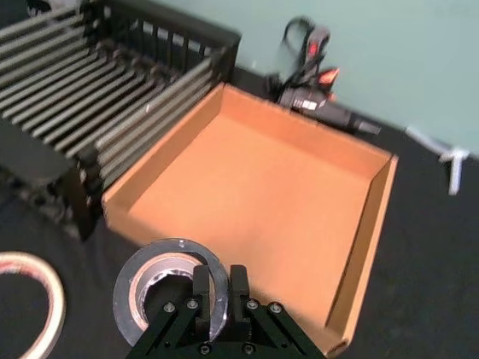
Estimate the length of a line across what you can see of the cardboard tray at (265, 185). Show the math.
True size ~ 20.2 cm
Edge pixels: (166, 142), (372, 261)
Apparent size = sqrt((372 - 166)**2 + (261 - 142)**2) = 238 px
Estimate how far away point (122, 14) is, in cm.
41.2
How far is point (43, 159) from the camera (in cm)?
21.8
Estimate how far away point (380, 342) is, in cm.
24.8
